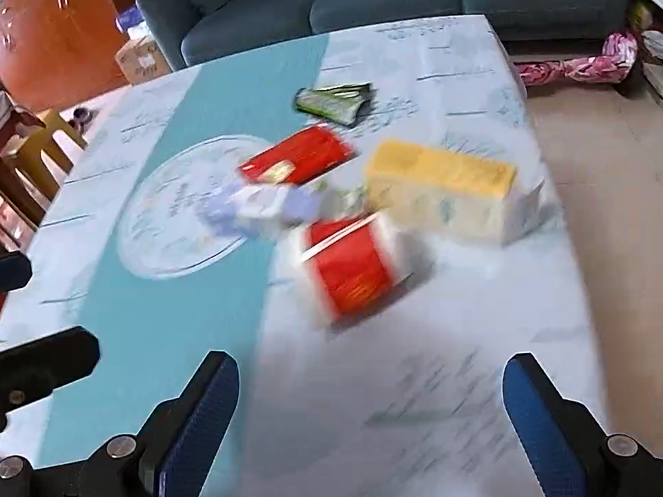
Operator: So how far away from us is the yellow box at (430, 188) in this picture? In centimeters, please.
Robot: 31.0 centimeters
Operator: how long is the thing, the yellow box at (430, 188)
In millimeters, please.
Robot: 130 millimeters
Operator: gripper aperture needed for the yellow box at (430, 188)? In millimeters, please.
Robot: 63 millimeters
